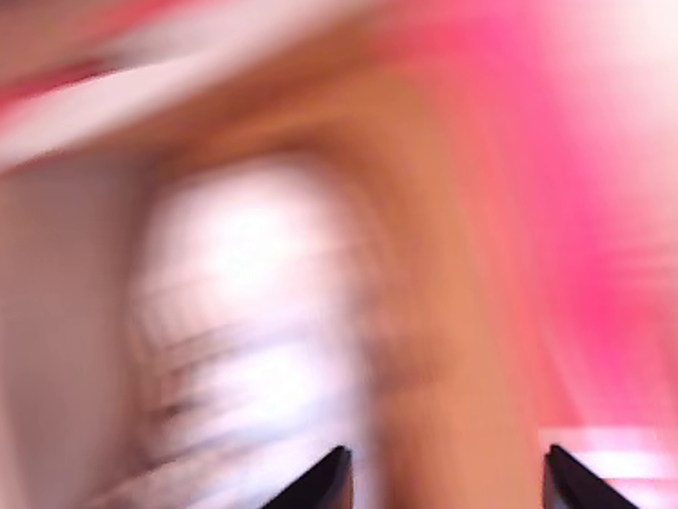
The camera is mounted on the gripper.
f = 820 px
What's the depth to the spot at (541,401)? Round it. Answer: The depth is 12 inches.
How far from the camera would you say the spot at (106,252) is? Round it. Answer: 14 inches, roughly.
How far into the scene is the spot at (553,393), counting from the camera? Round it. Answer: It's 12 inches away.
Looking at this photo, what's the depth of the spot at (562,403)? Round it. Answer: Approximately 11 inches.
Depth of the spot at (44,301) from the viewer? Round it. Answer: Approximately 14 inches.
Looking at this photo, what's the depth of the spot at (581,180)? Round it. Answer: The spot at (581,180) sits about 11 inches away.
